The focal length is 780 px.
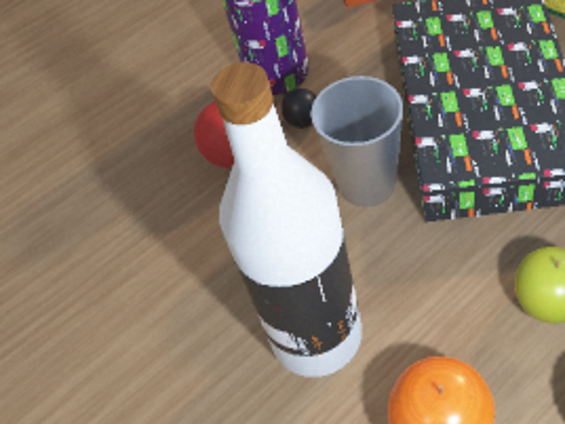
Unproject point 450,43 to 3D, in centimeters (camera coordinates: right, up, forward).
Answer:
(16.6, 16.7, 74.7)

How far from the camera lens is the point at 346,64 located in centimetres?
82.3

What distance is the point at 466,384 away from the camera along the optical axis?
0.537 m

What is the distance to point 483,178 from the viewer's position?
2.134 feet

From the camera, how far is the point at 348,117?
69.6cm

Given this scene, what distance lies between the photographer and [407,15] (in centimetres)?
77.9

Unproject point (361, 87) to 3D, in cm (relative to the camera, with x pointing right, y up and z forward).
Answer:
(7.0, 10.9, 67.1)

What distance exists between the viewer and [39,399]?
2.186 feet

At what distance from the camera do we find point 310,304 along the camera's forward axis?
1.757ft

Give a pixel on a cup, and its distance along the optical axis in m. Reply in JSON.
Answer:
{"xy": [357, 121], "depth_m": 0.702}

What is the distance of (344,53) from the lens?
32.77 inches
